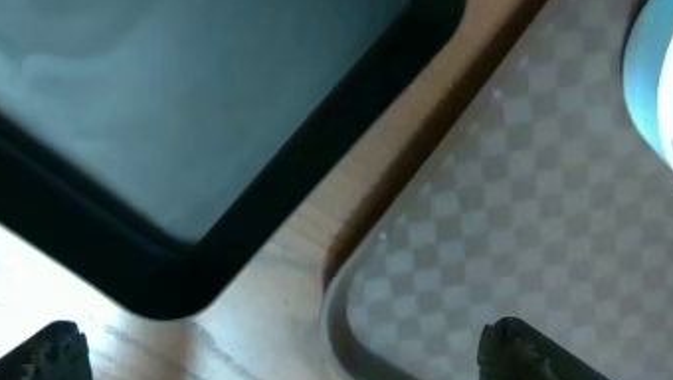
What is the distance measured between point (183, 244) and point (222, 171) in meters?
0.04

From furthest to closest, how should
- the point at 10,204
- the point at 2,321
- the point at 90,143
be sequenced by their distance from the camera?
the point at 2,321
the point at 90,143
the point at 10,204

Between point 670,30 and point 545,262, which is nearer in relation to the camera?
point 670,30

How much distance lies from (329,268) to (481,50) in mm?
122

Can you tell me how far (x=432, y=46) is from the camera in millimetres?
248

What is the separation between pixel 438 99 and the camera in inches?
11.36

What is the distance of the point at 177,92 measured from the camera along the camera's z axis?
26.8 centimetres

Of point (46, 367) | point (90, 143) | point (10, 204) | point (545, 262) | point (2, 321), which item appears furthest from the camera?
point (545, 262)

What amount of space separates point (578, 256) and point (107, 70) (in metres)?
0.24

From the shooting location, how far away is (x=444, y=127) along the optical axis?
294 mm

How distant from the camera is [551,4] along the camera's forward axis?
0.27 m

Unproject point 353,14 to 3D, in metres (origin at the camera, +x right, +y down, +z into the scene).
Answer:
(0.007, -0.074, 0.267)

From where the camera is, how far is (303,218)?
30.0 centimetres

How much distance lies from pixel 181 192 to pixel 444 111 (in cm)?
12.3

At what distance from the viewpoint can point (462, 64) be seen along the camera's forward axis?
285mm

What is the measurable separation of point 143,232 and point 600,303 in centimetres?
22.7

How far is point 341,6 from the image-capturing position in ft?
0.87

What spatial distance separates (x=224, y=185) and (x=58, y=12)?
0.10 meters

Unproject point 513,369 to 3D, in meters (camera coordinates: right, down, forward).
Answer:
(0.023, 0.023, 0.089)

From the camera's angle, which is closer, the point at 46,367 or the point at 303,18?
the point at 46,367

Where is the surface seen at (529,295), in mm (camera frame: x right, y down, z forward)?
(93, 51, 330)

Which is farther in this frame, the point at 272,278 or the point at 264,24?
the point at 272,278

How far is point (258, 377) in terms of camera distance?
0.33m
